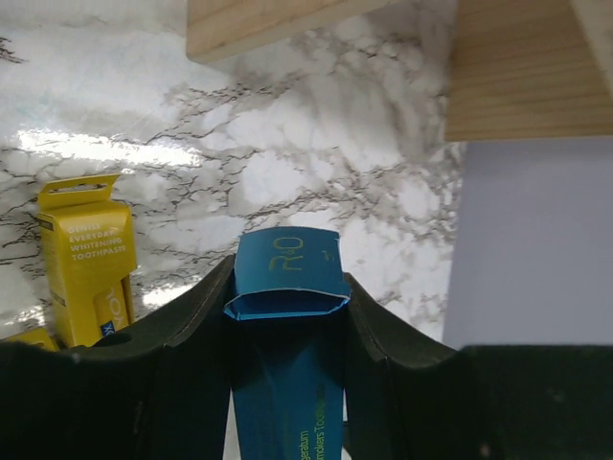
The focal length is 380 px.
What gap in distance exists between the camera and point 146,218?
0.24 m

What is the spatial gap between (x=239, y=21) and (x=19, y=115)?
4.78 inches

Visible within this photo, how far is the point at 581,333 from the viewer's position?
1.690 ft

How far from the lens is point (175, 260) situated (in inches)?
10.01

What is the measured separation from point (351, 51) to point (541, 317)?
1.524 ft

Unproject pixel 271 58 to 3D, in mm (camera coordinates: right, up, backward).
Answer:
(-29, 136, -290)

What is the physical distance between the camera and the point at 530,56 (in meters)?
0.44

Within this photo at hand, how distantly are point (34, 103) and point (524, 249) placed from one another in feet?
1.96

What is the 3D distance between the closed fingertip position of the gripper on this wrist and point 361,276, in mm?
278

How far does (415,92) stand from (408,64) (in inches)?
1.34

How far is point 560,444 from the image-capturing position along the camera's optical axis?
2.9 centimetres

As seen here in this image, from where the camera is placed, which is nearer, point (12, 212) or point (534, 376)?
point (534, 376)

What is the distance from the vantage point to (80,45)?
0.20 metres

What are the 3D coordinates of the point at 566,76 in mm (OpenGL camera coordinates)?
(292, 179, -420)

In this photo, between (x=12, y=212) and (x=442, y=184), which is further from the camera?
(x=442, y=184)

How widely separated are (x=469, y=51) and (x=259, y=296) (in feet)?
1.69

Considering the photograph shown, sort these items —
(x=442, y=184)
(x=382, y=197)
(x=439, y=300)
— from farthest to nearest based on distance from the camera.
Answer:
(x=439, y=300), (x=442, y=184), (x=382, y=197)

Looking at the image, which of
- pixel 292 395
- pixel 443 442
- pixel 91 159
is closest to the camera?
pixel 443 442

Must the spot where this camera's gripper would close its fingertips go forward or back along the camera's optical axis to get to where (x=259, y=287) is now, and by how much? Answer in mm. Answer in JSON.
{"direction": "back", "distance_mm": 32}

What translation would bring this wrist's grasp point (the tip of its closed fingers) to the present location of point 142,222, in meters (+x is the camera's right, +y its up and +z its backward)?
(-0.098, 0.026, -0.085)

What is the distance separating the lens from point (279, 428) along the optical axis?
0.13 m

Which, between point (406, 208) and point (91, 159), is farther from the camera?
point (406, 208)

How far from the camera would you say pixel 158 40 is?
22.6 cm

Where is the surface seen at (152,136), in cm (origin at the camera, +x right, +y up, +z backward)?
(-9.7, 6.1, -23.2)

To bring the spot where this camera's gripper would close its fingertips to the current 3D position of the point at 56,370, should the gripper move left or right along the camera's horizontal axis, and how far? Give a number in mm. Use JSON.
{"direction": "left", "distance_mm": 16}

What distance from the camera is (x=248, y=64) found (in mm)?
275

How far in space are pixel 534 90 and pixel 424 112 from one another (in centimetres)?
12.8
